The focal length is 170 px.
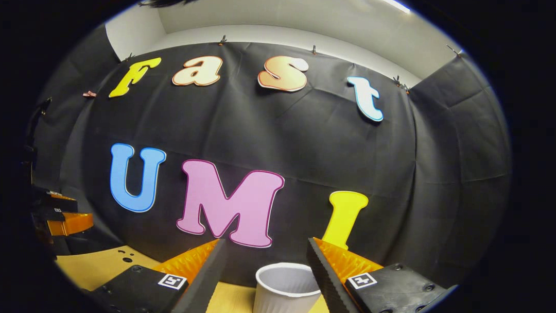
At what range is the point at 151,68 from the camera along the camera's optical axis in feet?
1.55

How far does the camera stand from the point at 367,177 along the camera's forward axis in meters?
0.56

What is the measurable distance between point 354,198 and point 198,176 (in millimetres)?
556

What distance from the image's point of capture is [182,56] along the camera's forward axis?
21.64 inches

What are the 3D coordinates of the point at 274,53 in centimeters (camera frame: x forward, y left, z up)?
(61.3, 0.7, 53.3)

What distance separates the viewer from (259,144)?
1.750 ft

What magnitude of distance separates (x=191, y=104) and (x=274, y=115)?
0.34 meters

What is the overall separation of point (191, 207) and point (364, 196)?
631 millimetres

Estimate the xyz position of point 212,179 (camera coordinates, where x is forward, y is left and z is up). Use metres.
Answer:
(0.510, 0.217, -0.083)

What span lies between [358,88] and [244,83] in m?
0.49

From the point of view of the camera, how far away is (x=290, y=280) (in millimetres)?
417

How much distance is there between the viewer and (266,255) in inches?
19.17

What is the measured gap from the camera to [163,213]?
48.2cm

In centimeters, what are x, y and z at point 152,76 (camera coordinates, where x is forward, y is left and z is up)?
(48.0, 53.5, 41.8)

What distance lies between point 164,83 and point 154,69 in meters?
0.13

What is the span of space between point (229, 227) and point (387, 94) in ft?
3.18

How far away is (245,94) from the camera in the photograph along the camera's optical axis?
0.56 meters

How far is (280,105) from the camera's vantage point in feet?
1.83
